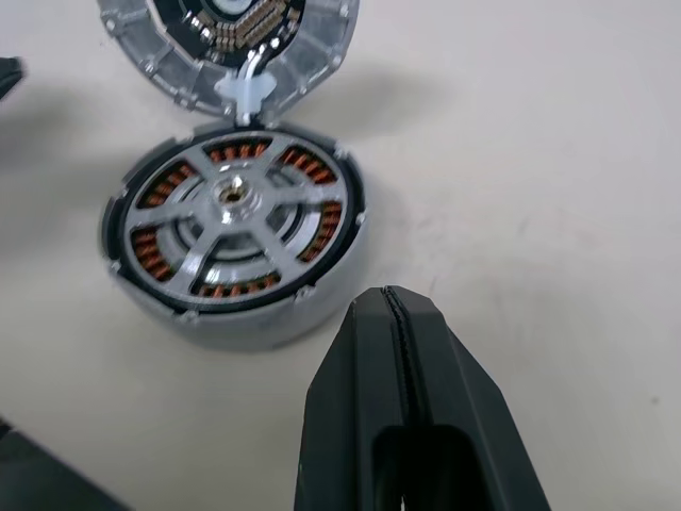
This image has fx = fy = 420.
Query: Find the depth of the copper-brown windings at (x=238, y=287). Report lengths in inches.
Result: 5.5 in
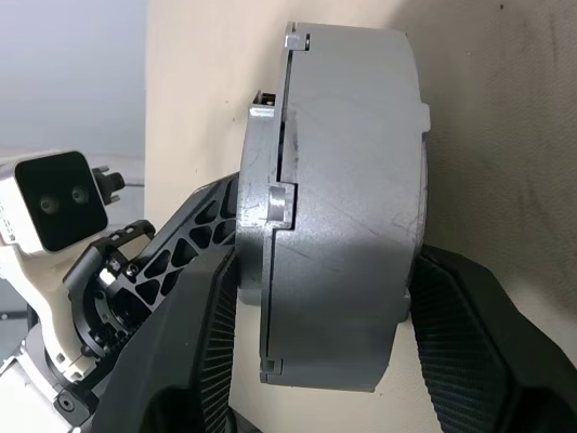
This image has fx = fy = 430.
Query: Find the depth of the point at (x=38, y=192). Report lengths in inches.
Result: 6.6 in
